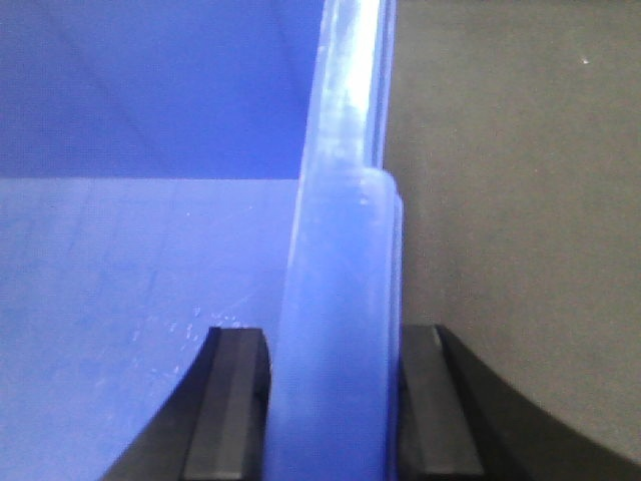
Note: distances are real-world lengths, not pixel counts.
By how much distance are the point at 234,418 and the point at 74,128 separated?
251mm

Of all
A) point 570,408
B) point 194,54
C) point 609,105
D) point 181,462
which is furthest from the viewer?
point 609,105

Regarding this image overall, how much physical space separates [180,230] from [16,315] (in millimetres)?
103

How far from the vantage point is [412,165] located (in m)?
0.621

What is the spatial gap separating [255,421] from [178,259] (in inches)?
8.53

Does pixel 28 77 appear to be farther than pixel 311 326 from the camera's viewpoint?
Yes

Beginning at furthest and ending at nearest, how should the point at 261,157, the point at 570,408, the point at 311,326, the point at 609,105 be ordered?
1. the point at 609,105
2. the point at 570,408
3. the point at 261,157
4. the point at 311,326

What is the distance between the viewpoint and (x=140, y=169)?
12.20 inches

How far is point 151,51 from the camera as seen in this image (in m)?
0.221

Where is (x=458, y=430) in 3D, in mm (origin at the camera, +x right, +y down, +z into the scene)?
(22, 33, 79)

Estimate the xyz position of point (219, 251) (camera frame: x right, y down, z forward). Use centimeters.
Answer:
(-6.1, 1.7, 29.8)

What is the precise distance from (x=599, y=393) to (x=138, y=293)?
0.389 metres

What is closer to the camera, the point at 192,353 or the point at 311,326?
the point at 311,326

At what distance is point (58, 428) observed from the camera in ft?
0.869

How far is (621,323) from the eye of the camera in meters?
0.509

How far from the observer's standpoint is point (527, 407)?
3.09 inches

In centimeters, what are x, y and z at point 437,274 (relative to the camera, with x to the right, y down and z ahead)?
(12.4, 5.4, 52.7)

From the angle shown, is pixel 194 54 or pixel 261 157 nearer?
pixel 194 54

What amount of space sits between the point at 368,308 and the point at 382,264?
0.033 ft

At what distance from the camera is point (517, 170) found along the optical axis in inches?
23.01

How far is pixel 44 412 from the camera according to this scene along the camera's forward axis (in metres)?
0.269

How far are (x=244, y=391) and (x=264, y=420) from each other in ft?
0.034

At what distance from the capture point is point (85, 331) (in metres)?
0.278
